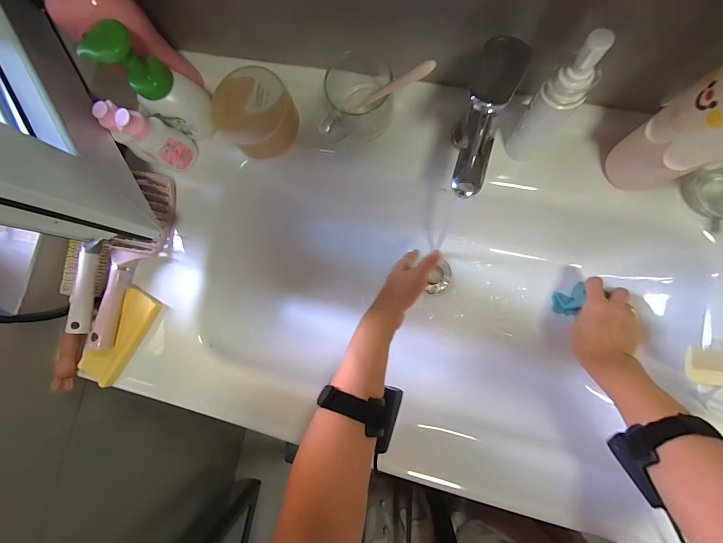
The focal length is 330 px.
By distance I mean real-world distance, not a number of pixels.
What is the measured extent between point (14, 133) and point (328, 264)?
0.381 m

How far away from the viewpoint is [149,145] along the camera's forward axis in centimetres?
41.5

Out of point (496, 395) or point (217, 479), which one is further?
point (217, 479)

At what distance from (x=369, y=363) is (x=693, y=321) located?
0.407 metres

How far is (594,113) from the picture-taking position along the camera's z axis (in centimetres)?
40.9

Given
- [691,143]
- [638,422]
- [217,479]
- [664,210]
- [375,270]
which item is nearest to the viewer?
[691,143]

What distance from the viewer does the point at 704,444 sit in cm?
27.9

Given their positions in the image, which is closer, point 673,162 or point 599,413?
point 673,162

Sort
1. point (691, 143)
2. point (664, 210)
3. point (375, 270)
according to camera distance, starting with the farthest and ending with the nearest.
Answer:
1. point (375, 270)
2. point (664, 210)
3. point (691, 143)

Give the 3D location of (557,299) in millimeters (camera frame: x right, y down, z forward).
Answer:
(303, 43, 505)

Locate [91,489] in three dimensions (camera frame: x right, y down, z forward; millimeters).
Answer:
(-516, 416, 625)

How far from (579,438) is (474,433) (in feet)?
0.440

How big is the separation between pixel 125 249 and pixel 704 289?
76.2 centimetres

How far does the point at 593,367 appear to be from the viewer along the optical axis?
38.7 cm

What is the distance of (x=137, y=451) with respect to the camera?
73.8 centimetres

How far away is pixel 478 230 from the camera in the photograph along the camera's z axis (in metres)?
0.530

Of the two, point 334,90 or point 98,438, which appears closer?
point 334,90

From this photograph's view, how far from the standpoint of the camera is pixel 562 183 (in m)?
0.469

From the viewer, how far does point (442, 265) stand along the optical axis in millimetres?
550

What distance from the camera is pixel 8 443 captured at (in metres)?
0.431

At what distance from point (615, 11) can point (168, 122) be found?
539 millimetres

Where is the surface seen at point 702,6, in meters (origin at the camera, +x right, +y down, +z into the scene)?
(0.360, -0.280, 0.345)

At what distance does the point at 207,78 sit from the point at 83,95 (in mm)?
161
